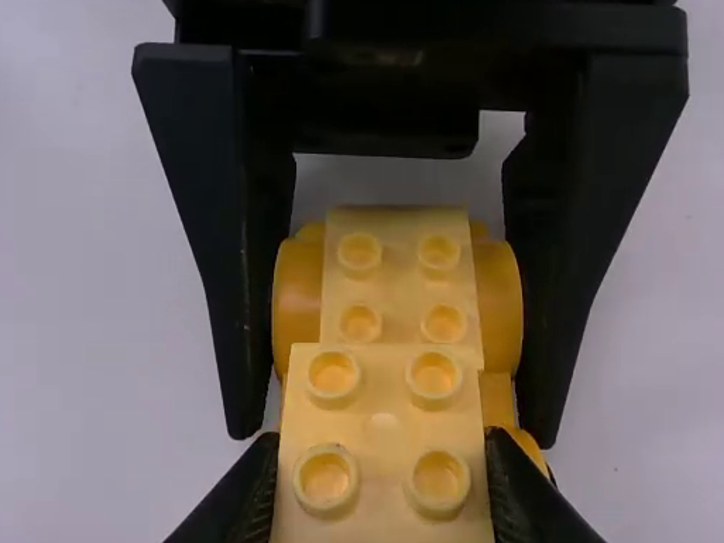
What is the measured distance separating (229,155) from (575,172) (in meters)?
0.064

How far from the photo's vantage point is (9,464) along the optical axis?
0.135 m

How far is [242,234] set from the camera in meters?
0.107

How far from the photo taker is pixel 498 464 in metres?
0.080

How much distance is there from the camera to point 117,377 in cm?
14.6

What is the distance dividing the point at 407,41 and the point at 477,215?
0.082m

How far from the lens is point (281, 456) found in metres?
0.088

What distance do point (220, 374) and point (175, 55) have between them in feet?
0.209

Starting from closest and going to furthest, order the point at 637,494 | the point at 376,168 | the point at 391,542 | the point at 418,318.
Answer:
the point at 391,542 < the point at 418,318 < the point at 637,494 < the point at 376,168

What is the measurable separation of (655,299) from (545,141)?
7.0cm

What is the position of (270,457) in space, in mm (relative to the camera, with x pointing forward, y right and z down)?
(85, -14, 28)

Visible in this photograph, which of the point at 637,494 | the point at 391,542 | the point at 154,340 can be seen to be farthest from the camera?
the point at 154,340

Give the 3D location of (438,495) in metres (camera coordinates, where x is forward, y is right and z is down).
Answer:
(0.083, 0.011, 0.033)

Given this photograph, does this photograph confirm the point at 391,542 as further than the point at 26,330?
No

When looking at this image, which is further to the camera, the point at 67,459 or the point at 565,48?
the point at 67,459

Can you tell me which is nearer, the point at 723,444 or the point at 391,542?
the point at 391,542

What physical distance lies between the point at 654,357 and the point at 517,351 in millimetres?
56

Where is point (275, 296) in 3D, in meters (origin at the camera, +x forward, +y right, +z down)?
(0.115, -0.018, 0.005)

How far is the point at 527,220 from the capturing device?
12.5cm

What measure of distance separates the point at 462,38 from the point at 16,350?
13.8cm

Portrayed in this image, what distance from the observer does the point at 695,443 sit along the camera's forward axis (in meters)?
0.135

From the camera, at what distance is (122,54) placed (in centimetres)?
21.1

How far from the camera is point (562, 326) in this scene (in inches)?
4.39
